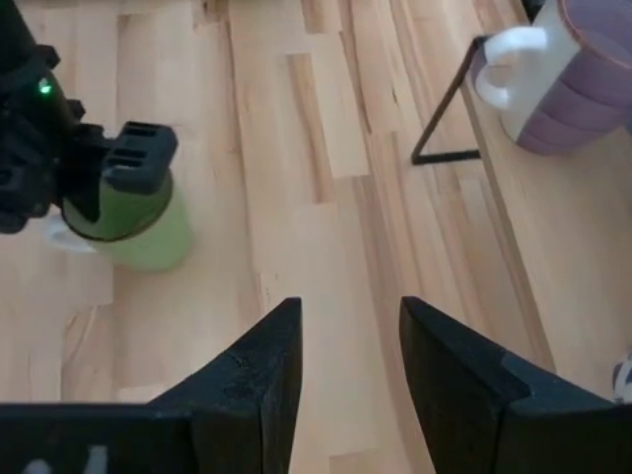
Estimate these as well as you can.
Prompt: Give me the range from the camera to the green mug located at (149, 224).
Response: 32.8 cm

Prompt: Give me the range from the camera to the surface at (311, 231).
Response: 44.3 cm

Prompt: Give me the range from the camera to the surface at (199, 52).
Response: 51.6 cm

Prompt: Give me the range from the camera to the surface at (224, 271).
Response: 42.4 cm

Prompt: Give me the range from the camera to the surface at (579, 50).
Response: 22.4 cm

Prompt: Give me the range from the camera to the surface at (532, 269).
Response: 28.3 cm

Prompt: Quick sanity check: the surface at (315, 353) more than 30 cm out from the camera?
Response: Yes

